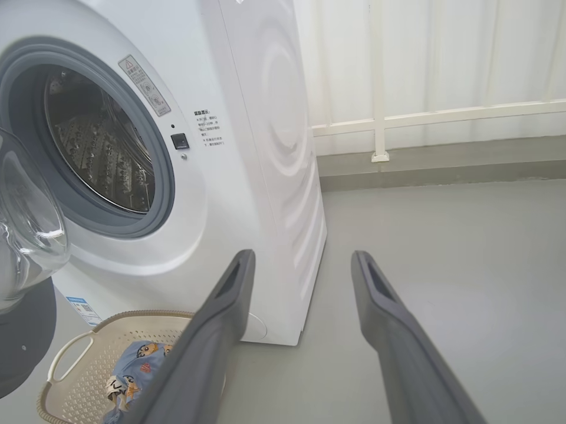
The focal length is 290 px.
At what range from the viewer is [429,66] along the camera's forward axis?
1.072 meters

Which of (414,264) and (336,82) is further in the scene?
(336,82)

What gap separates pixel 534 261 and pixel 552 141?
713 millimetres

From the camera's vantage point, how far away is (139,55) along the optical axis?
1.244ft

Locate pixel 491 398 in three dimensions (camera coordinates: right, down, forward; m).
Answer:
(0.345, 0.309, 0.434)

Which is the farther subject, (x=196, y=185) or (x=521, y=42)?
(x=521, y=42)

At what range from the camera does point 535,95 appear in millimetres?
994

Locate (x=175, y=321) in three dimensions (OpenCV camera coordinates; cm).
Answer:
(-22.2, 22.5, 58.6)

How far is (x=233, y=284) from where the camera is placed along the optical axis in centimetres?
9.1

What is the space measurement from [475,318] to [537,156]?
0.781m

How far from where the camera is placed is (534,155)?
39.52 inches

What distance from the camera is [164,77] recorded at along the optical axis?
0.367 m

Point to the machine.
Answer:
(266, 148)

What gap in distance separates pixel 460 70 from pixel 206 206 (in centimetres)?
108.2

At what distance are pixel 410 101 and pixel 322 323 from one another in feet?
3.112

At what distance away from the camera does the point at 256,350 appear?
61.8cm

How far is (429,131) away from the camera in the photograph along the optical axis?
4.132 feet
